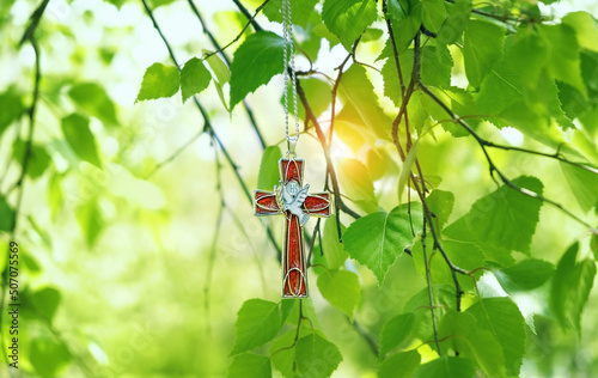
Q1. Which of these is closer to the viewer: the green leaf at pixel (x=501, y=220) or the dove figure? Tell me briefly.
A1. It looks like the green leaf is nearer.

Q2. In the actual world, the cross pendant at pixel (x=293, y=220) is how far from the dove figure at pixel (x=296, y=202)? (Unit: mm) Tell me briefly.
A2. That's roughly 13 millimeters.

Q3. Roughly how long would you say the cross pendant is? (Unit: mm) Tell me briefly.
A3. It comes to about 80 millimeters.

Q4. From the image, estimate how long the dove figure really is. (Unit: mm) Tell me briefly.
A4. It comes to about 25 millimeters.

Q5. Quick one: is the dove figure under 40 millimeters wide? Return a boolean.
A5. True

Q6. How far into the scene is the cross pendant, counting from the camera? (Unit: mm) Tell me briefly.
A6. It's roughly 529 millimeters from the lens.

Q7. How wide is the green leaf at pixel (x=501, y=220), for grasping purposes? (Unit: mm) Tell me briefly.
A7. 43 millimeters, roughly.

